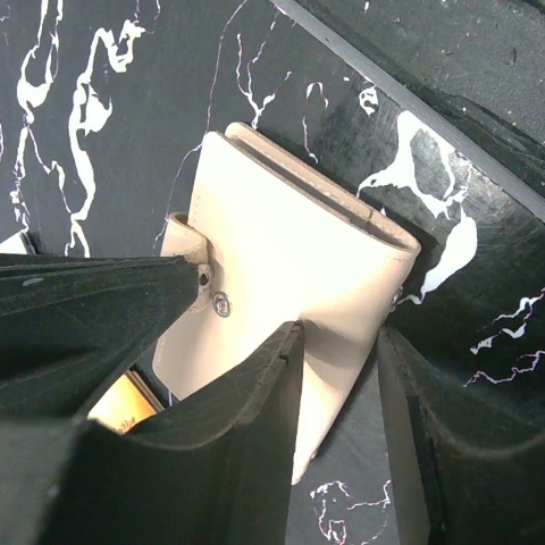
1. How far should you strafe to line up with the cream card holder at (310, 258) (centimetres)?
left 0.8 centimetres
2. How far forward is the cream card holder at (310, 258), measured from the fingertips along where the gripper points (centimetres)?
1.3 centimetres
